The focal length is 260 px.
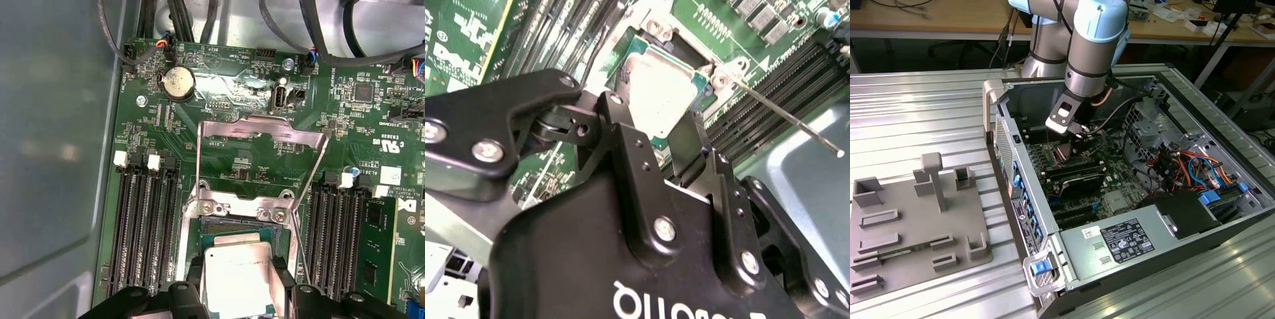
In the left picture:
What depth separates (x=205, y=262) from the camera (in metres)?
0.158

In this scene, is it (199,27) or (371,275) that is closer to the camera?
(371,275)

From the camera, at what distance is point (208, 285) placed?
0.157 metres

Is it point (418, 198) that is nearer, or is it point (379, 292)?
point (379, 292)

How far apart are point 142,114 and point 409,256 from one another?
0.647 feet

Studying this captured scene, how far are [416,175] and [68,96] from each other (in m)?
0.212

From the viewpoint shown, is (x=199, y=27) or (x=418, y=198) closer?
(x=418, y=198)

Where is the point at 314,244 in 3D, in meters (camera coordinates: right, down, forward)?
(0.066, 0.051, 0.167)

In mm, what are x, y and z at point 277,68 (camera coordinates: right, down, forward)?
(44, -64, 175)

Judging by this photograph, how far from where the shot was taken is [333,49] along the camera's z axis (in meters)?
0.189

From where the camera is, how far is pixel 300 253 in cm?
16.7

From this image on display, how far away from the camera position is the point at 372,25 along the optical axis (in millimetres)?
189

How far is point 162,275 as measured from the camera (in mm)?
168

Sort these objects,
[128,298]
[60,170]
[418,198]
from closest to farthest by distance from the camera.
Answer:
1. [128,298]
2. [60,170]
3. [418,198]

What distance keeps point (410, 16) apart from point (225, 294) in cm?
23.2

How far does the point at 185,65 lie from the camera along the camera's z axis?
0.177m

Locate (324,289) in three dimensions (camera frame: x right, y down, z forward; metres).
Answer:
(0.072, 0.079, 0.165)

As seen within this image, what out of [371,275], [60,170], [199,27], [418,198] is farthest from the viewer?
[199,27]

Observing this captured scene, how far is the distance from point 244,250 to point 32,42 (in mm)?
147

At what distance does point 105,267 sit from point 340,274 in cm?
15.0

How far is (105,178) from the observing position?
0.171 metres

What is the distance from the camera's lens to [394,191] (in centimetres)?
17.0

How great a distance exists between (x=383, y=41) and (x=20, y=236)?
247 mm
